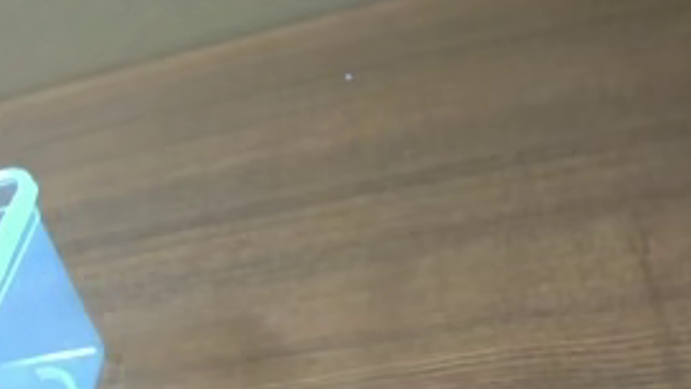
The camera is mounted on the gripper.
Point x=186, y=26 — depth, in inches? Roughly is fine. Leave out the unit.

25

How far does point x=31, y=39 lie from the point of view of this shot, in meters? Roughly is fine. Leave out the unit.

0.63

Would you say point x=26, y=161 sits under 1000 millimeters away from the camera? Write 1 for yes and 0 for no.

1

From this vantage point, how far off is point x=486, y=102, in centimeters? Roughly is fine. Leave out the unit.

46

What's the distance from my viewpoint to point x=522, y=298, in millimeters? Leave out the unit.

342

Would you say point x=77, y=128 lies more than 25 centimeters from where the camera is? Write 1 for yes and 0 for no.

1

